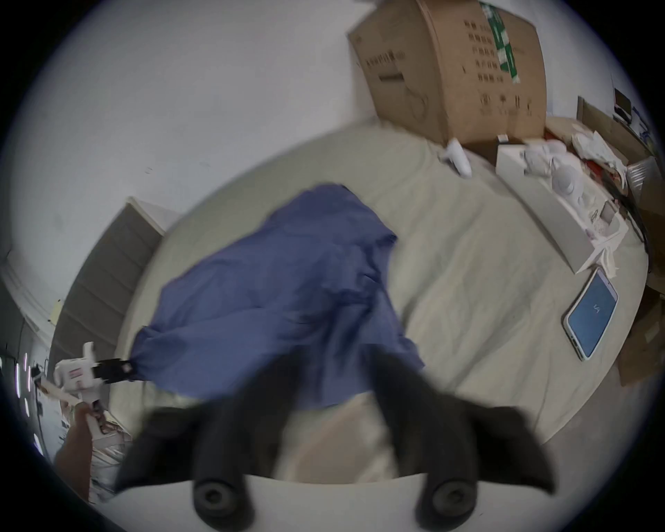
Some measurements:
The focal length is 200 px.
Input: how about the surface at (x=317, y=317), is it farther than 50 cm from the camera
Options: No | Yes
Output: No
Input: Find the distance between the surface at (x=462, y=216) and the camera.
Options: 27 cm | 42 cm
Output: 27 cm
Input: How much extra distance from the camera does the surface at (x=468, y=180) have compared with the surface at (x=477, y=227)?
Options: 6 cm | 3 cm | 14 cm
Output: 6 cm
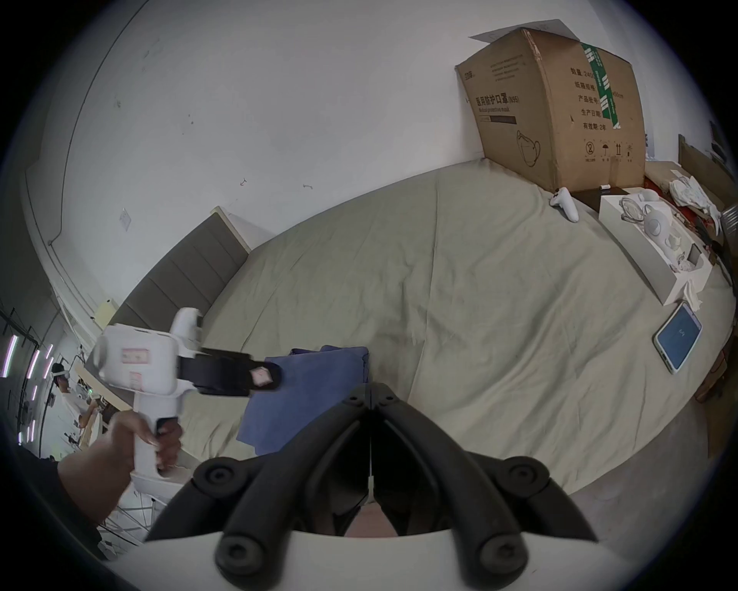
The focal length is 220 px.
Input: how about the surface at (x=247, y=190), is it farther than 60 cm from the camera
Options: Yes | No
Output: Yes
Input: Find the distance between the surface at (x=302, y=302) and the camera.
Options: 117 cm | 54 cm
Output: 54 cm
